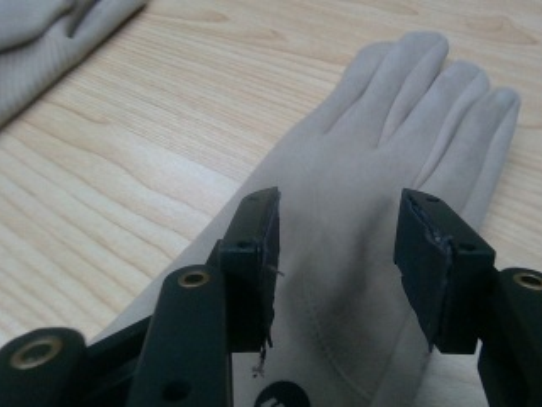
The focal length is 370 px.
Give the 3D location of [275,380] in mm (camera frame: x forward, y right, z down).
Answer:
(90, 1, 43)

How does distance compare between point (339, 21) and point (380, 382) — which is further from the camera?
point (339, 21)

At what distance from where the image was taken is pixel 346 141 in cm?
13.9

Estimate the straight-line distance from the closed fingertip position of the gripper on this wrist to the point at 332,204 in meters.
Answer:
0.009

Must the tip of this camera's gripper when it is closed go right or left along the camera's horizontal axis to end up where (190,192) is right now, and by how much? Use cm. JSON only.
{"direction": "left", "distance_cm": 5.1}

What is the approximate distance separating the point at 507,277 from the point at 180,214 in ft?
0.376

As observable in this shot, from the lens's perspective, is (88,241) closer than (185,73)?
Yes

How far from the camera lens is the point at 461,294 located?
66 millimetres

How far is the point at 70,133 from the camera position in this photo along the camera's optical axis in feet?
0.572

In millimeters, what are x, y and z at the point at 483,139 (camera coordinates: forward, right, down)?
(131, 80, -24)

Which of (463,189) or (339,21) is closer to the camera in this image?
(463,189)

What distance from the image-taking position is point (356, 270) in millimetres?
102

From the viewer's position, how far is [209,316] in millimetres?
59

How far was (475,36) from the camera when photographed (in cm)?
19.6

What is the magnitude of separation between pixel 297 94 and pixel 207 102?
1.71 inches

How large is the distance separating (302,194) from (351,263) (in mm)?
31

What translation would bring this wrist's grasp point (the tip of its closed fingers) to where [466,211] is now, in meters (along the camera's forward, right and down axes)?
(0.005, 0.046, -0.004)

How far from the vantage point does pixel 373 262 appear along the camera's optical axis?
0.338 ft

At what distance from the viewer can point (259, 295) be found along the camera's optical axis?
2.80 inches

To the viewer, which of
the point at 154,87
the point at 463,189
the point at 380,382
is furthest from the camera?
the point at 154,87

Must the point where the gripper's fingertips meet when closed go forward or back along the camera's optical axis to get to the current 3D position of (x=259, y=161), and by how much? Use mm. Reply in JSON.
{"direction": "forward", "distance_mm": 44}

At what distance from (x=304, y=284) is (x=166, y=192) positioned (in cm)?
7.7

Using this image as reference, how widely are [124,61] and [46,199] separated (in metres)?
0.086

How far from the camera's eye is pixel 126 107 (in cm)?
18.1

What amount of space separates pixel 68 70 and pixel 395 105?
16.5cm

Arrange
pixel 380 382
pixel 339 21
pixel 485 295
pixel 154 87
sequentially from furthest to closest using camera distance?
pixel 339 21 → pixel 154 87 → pixel 380 382 → pixel 485 295

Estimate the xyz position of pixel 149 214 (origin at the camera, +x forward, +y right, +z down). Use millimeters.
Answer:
(148, -47, 4)
